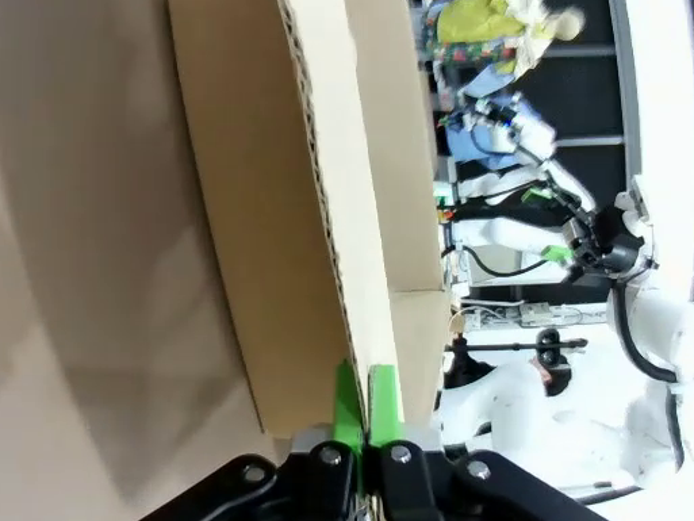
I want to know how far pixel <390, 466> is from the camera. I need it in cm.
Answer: 10.3 centimetres
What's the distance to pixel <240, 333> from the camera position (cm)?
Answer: 27.0 centimetres
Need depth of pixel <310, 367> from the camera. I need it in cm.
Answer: 25.6 centimetres
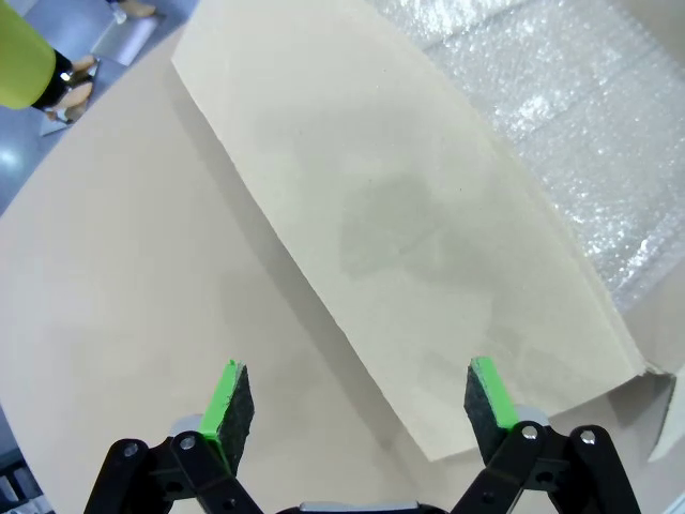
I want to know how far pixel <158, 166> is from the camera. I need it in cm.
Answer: 27.6 centimetres
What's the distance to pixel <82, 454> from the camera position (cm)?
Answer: 26.5 centimetres
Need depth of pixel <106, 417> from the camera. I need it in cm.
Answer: 26.4 centimetres
